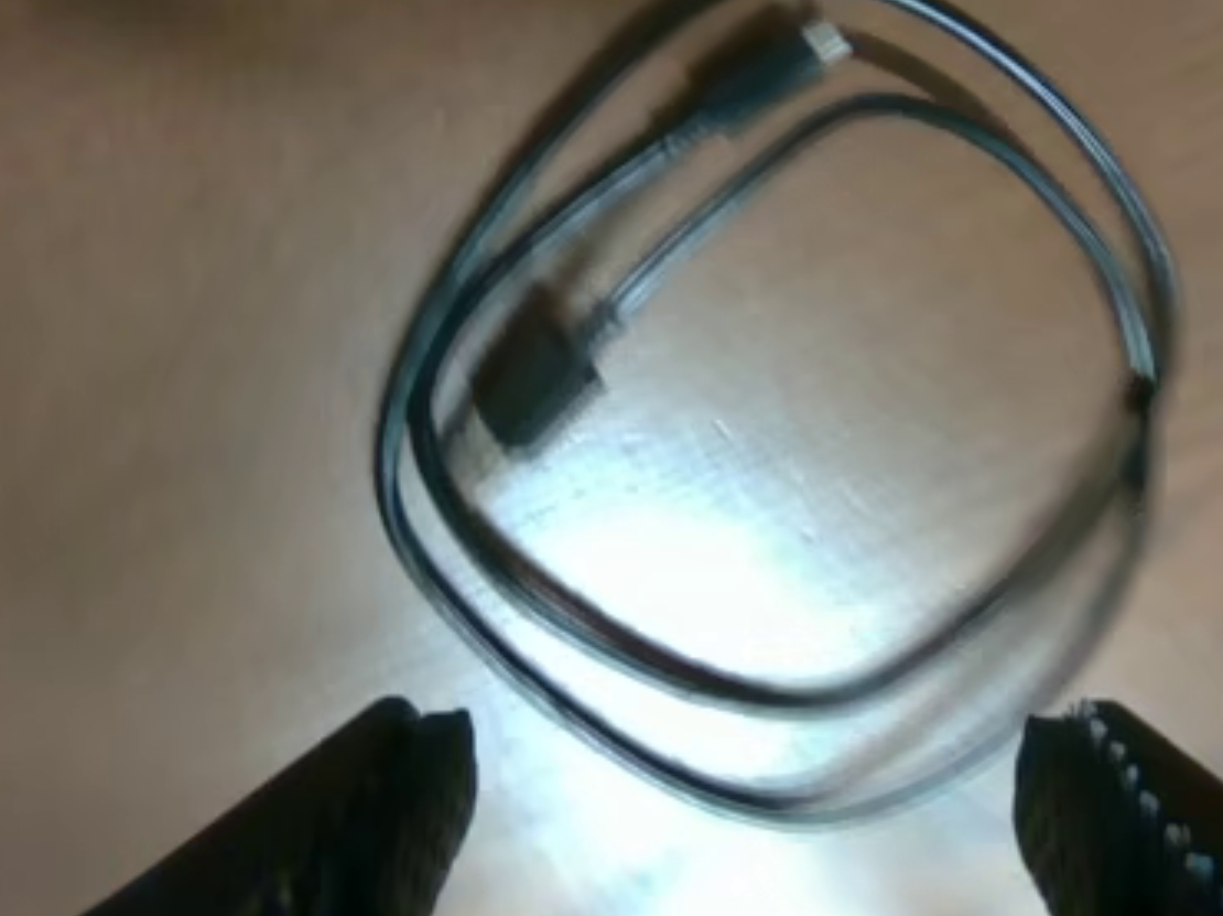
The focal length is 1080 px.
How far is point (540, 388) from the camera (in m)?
0.200
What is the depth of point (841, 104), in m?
0.202
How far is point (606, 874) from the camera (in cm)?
23.2
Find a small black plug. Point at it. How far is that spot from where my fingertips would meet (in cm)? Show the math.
Where the fingertips would meet: at (741, 762), depth ~ 9.5 cm
Small black plug: at (533, 378), depth ~ 20.0 cm
Ahead = object depth - fingertip depth = 20.0 - 9.5 = 10.5 cm
Right of the fingertips ~ -4.0 cm
Down from the fingertips ~ -3.4 cm
Total distance = sqrt(ahead**2 + right**2 + down**2) = sqrt(10.5**2 + (-4.0)**2 + (-3.4)**2) = 11.7 cm
